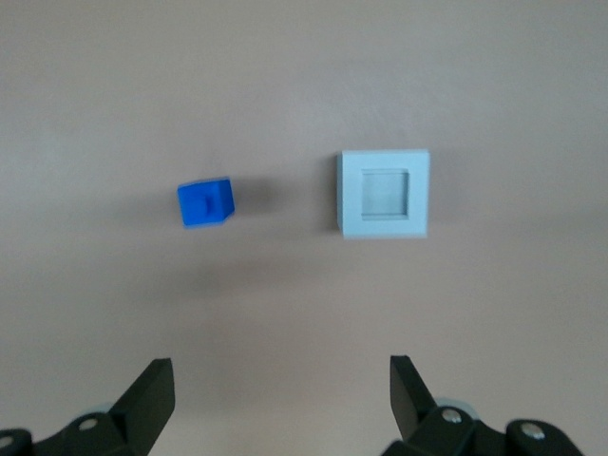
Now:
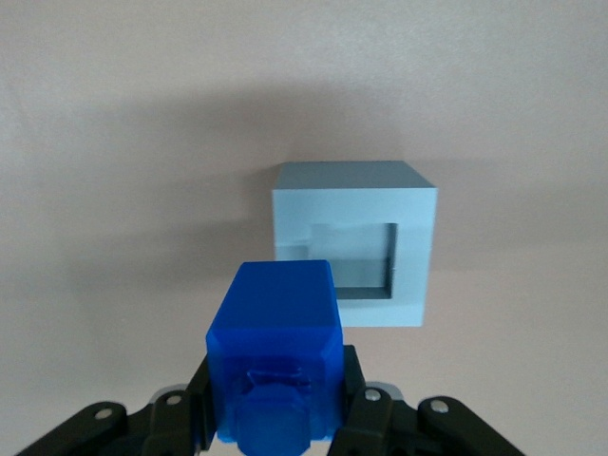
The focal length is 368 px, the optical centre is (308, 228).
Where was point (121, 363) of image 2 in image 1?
[217, 297]
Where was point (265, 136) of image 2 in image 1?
[325, 135]
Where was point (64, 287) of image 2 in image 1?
[186, 239]
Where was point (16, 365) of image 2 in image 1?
[143, 301]
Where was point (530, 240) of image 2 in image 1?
[489, 199]
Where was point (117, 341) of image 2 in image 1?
[217, 280]
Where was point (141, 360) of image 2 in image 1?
[232, 295]
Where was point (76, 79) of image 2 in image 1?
[215, 103]
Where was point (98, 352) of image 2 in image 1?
[202, 289]
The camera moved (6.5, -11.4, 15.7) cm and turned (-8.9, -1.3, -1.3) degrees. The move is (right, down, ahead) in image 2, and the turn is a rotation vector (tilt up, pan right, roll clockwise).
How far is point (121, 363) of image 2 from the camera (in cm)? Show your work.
Same point in image 1: (217, 297)
Lens distortion: small
Without the rotation = (217, 297) rotated by (8.9, 1.3, 1.3) degrees = (226, 237)
Parallax in y = 237 - 363 = -126 px
Pixels from centre = 237 - 228 = 9 px
Depth = (focal length × move down - pixels from centre × move ahead) / parallax = (368 × (-11.4) - 9 × 15.7) / (-126) = (-4195.2 - 141.3) / (-126) = -4336.5 / (-126) = 34.4 cm
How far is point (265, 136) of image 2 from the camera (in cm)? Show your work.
Same point in image 1: (325, 135)
Lens distortion: small
Without the rotation = (325, 135) rotated by (8.9, 1.3, 1.3) degrees = (337, 72)
Parallax in x = 337 - 265 = 72 px
Pixels from centre = 337 - 308 = 29 px
Depth = (focal length × move right - pixels from centre × move ahead) / parallax = (368 × 6.5 - 29 × 15.7) / 72 = (2392 - 455.3) / 72 = 1936.7 / 72 = 26.9 cm
